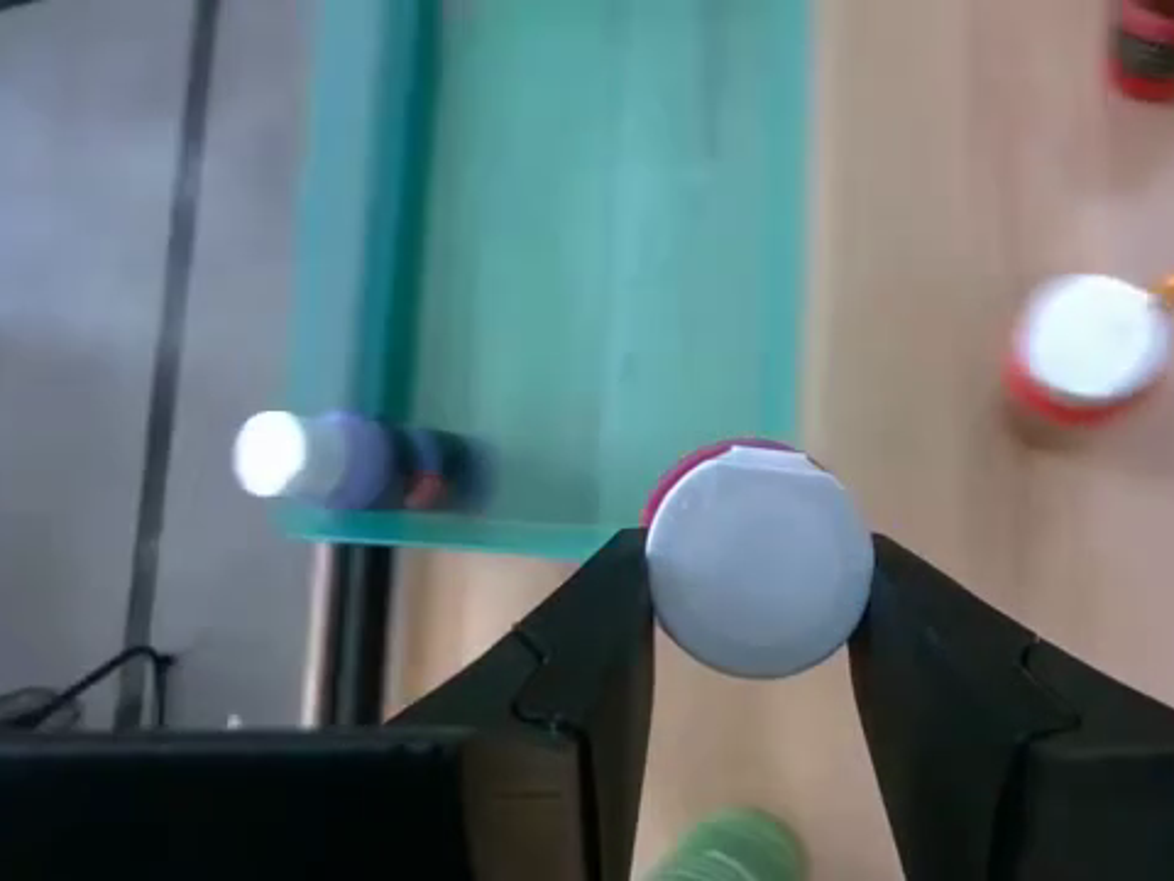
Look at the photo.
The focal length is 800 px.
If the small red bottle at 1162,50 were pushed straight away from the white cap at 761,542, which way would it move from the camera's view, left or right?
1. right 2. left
1
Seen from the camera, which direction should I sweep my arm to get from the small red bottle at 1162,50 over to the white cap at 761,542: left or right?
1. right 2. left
2
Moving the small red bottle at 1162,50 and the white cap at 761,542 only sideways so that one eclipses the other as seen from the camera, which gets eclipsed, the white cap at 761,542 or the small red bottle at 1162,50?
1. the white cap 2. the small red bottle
2
